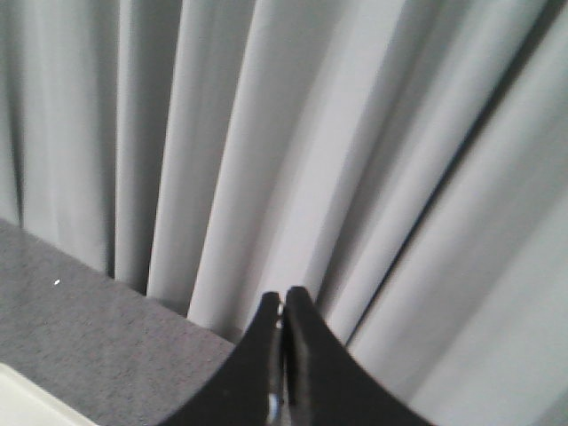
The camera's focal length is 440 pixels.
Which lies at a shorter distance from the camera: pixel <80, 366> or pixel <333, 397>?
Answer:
Pixel <333, 397>
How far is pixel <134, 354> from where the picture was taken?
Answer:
Roughly 62.2 cm
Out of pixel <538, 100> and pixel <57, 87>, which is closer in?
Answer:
Pixel <538, 100>
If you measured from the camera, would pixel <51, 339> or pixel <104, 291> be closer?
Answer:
Pixel <51, 339>
